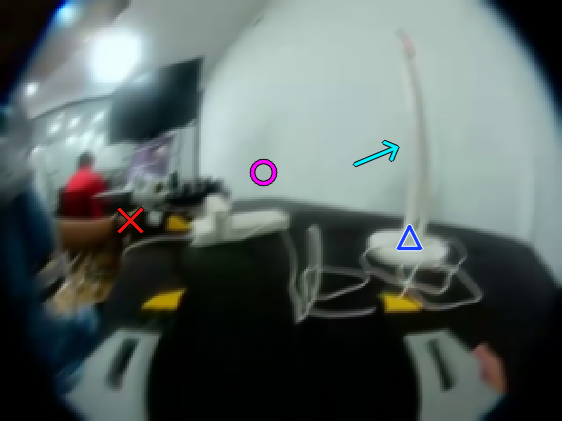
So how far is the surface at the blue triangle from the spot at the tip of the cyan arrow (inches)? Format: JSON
{"value_in": 15.3}
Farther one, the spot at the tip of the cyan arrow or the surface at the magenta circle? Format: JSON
{"value": "surface at the magenta circle"}
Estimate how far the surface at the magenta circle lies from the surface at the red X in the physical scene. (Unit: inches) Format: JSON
{"value_in": 34.0}
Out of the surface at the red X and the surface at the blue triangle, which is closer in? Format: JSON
{"value": "surface at the blue triangle"}
